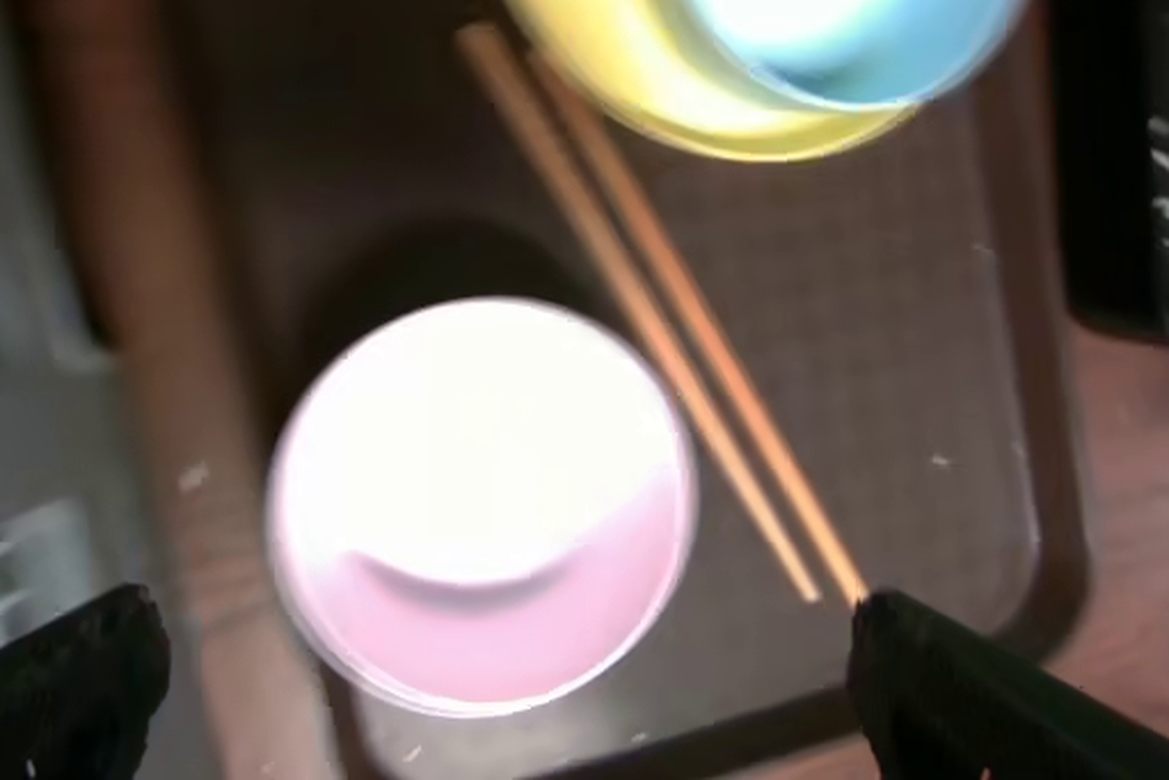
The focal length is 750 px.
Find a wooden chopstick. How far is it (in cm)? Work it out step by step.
Location: (481, 40)
Edges: (472, 25), (803, 597)
Size in pixels = √((803 − 472)² + (597 − 25)²) = 661 px
Actual size ≈ 23.9 cm
Distance from the camera = focal length × actual size / size in pixels = 750 × 23.9 / 661 = 27.1 cm
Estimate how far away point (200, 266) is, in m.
0.241
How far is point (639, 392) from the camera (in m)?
0.216
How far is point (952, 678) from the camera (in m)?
0.076
